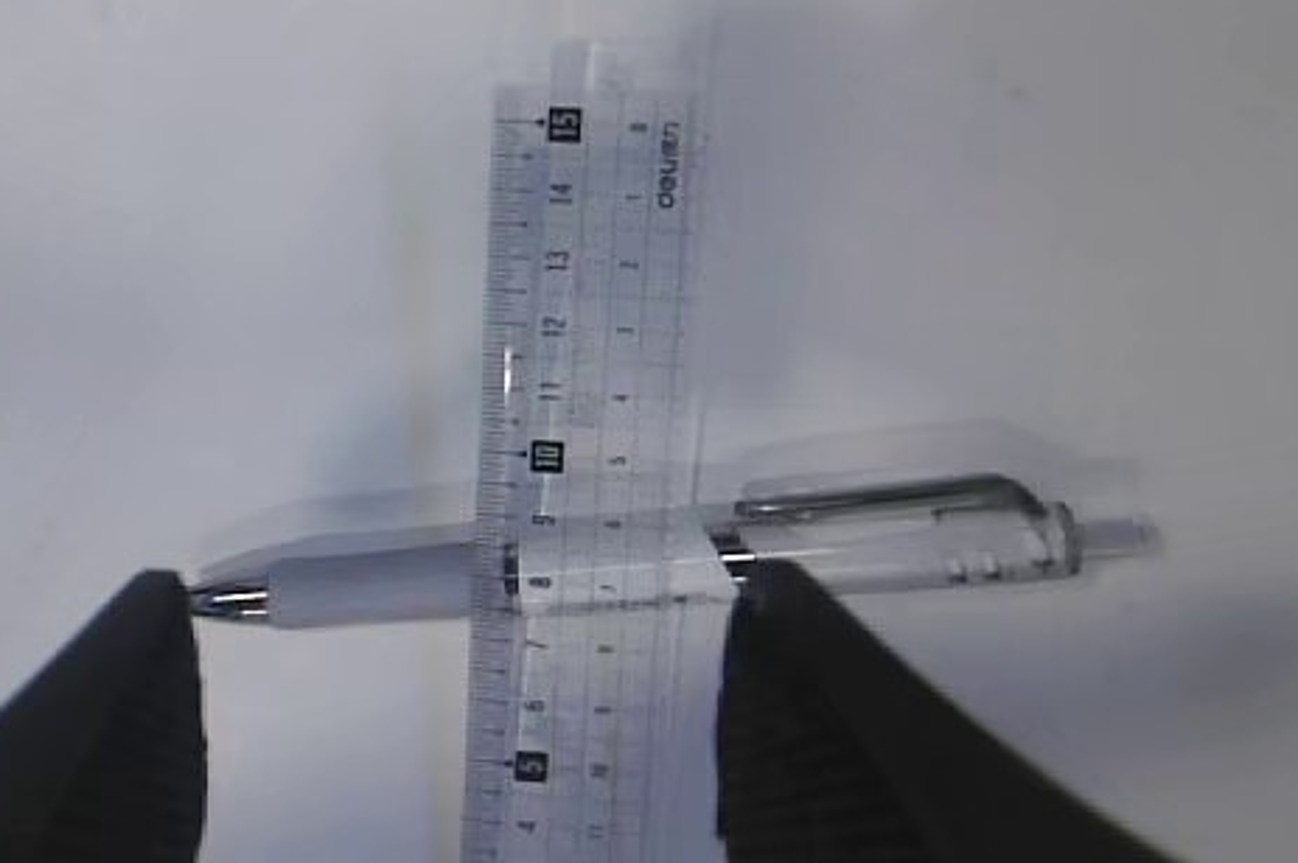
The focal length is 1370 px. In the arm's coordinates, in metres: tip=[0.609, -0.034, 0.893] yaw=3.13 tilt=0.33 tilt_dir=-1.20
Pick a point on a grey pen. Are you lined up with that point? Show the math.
Grey pen: pixel (974, 525)
Where the gripper would land: (517, 410)
Error right in the image ~ 0.068 m
Error up in the image ~ -0.016 m
Image right, in the arm's axes = (cos(yaw), sin(yaw)) = (cos(3.13), sin(3.13)) = (-1.000, 0.012)
Image up, in the arm's axes = (-sin(yaw), cos(yaw)) = (-0.012, -1.000)
Move = error right * image right + error up * image up = 0.068 * (-1.000, 0.012) + (-0.016) * (-0.012, -1.000) = (-0.068, 0.017) m
Goal = tip + move = (0.609, -0.034) + (-0.068, 0.017) = (0.541, -0.017) m
Distance to move = sqrt((-0.068)**2 + 0.017**2) = 0.070 m
Lined up (within 0.02 m)? 0.070 >= 0.02, so no
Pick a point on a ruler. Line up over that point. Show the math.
Ruler: pixel (592, 152)
Where the gripper would land: (517, 410)
Error right in the image ~ 0.012 m
Error up in the image ~ 0.040 m
Image right, in the arm's axes = (cos(yaw), sin(yaw)) = (cos(3.13), sin(3.13)) = (-1.000, 0.012)
Image up, in the arm's axes = (-sin(yaw), cos(yaw)) = (-0.012, -1.000)
Move = error right * image right + error up * image up = 0.012 * (-1.000, 0.012) + 0.040 * (-0.012, -1.000) = (-0.012, -0.040) m
Goal = tip + move = (0.609, -0.034) + (-0.012, -0.040) = (0.597, -0.074) m
Distance to move = sqrt((-0.012)**2 + (-0.040)**2) = 0.042 m
Lined up before moving (within 0.02 m)? 0.042 >= 0.02, so no
